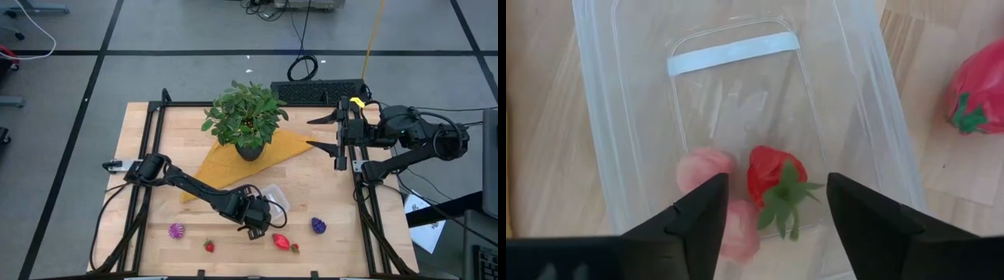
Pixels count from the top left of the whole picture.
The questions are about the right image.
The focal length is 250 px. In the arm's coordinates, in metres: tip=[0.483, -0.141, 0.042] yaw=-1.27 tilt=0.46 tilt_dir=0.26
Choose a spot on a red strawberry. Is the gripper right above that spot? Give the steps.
Red strawberry: pixel (772, 180)
Where the gripper would land: (775, 183)
Gap right in the image: about -0.002 m
Gap up in the image: about 0.002 m
Image right, in the arm's axes = (cos(yaw), sin(yaw)) = (cos(-1.27), sin(-1.27)) = (0.296, -0.955)
Image up, in the arm's axes = (-sin(yaw), cos(yaw)) = (0.955, 0.296)
Move = gap right * image right + gap up * image up = -0.002 * (0.296, -0.955) + 0.002 * (0.955, 0.296) = (0.001, 0.003) m
Goal = tip + move = (0.483, -0.141) + (0.001, 0.003) = (0.484, -0.138) m
Length of the move = sqrt(0.001^2 + 0.003^2) = 0.003 m
Lined up (within 0.02 m)? 0.003 < 0.02, so yes
